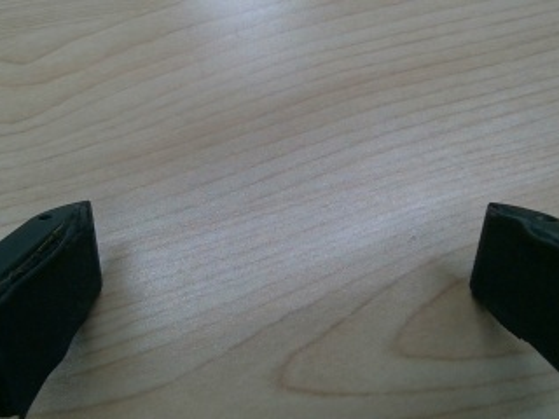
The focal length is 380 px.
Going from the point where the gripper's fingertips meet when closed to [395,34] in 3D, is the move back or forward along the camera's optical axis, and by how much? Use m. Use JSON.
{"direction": "forward", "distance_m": 0.022}

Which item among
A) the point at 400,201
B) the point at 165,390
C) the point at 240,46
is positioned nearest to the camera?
the point at 165,390

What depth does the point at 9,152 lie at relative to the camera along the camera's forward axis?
4.21 inches

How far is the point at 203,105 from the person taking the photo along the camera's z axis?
0.388 feet

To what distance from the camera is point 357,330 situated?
0.308 ft

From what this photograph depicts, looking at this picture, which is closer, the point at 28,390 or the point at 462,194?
the point at 28,390

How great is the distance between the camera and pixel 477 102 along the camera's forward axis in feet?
0.411

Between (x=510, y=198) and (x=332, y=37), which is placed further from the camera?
(x=332, y=37)

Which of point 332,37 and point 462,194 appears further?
point 332,37

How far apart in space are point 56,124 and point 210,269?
0.068 meters

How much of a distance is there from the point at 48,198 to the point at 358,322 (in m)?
0.091

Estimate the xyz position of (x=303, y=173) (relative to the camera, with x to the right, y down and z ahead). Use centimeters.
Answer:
(0.7, -1.0, 11.1)

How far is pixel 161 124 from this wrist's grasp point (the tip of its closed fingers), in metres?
0.049

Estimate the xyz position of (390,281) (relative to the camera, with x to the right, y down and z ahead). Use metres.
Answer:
(0.028, 0.018, 0.099)

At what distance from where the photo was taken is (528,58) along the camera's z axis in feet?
0.441

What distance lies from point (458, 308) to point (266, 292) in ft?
0.157

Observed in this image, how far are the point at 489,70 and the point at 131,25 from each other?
12.3 cm

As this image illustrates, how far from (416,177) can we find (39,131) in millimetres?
114

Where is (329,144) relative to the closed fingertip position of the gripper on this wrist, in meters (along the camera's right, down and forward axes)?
(0.015, -0.027, 0.001)

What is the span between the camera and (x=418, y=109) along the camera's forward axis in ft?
0.403

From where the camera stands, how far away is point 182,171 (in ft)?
0.355

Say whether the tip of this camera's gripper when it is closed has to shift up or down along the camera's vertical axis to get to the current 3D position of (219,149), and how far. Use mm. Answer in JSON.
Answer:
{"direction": "up", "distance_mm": 25}

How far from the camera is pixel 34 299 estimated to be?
6.1cm

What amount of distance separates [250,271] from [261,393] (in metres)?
0.029

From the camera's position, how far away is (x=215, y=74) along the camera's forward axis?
0.124 m

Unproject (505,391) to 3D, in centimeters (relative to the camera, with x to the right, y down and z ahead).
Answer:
(5.1, 4.2, 9.1)

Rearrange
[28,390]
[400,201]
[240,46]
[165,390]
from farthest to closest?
[240,46] > [400,201] > [165,390] > [28,390]
